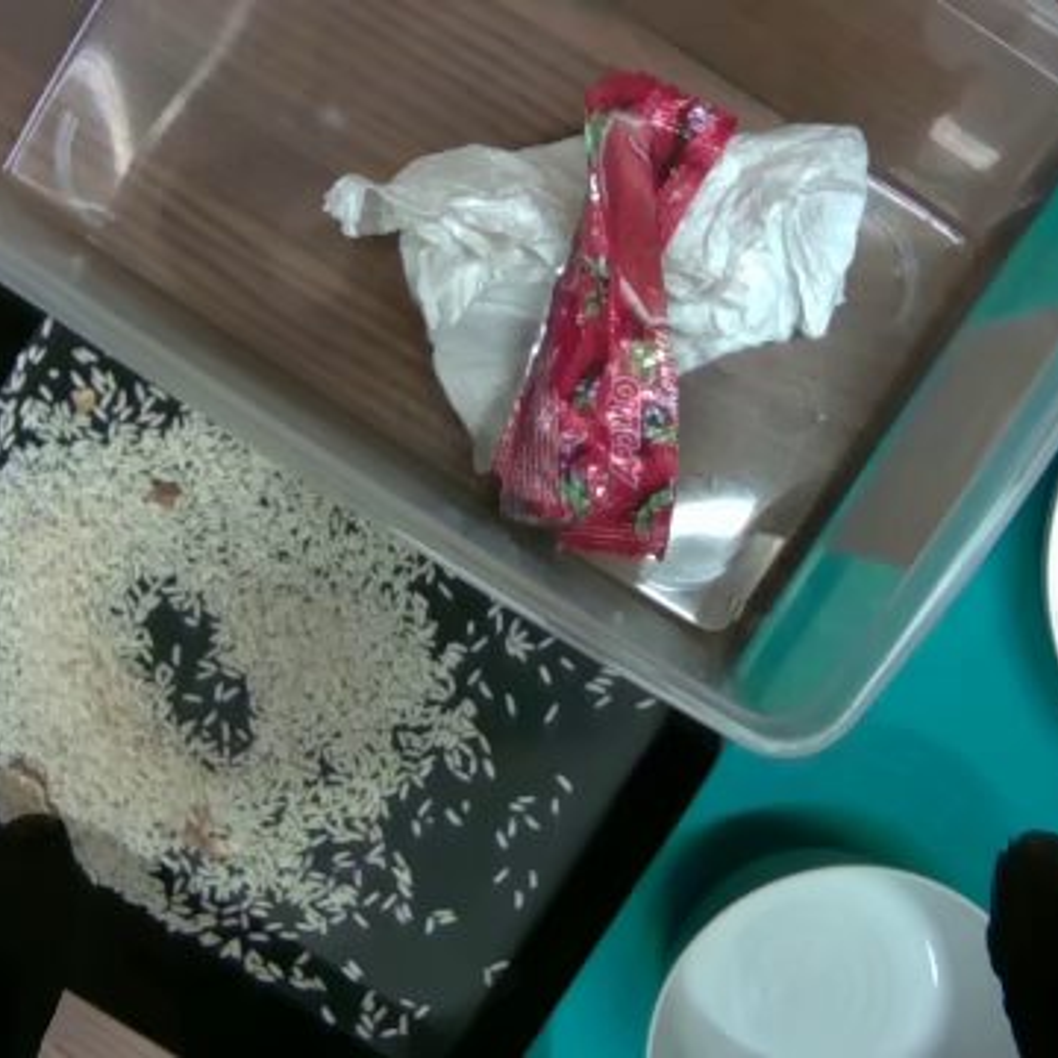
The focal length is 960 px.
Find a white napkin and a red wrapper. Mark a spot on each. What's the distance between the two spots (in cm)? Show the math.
White napkin: at (483, 207), depth ≈ 26.0 cm
Red wrapper: at (586, 456), depth ≈ 26.9 cm
Difference across the image ≈ 7.3 cm
Depth difference = 26.9 - 26.0 = 0.9 cm
Distance = √(difference across the image² + depth difference²) = √(7.3² + 0.9²) = 7.4 cm
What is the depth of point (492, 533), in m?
0.284
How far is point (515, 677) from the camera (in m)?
0.322
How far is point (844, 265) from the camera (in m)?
0.280
